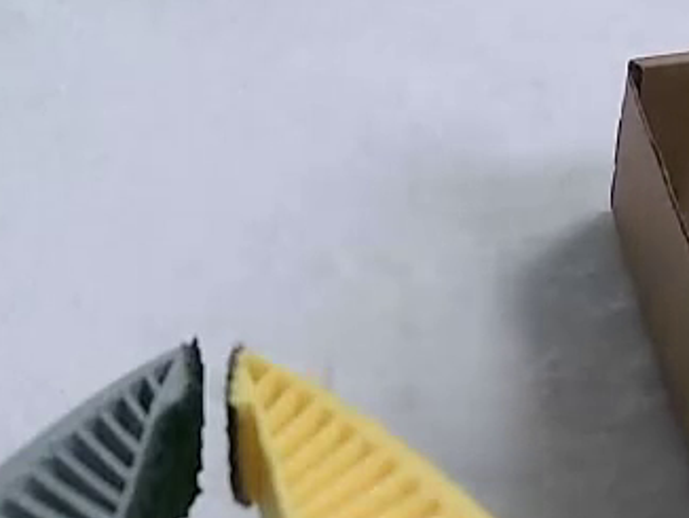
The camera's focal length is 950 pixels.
### How much distance lies between the spot at pixel (656, 286) and the spot at pixel (584, 39), point to point? In m, please. Return JSON.
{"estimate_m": 0.124}

### How much distance lies between the spot at pixel (364, 256) and the spot at pixel (360, 13), point to point? In m, please. Return JSON.
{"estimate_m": 0.122}

### How much distance lies between the spot at pixel (580, 282) and the spot at pixel (537, 502), point to point? In m, please. Return JSON.
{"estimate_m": 0.066}

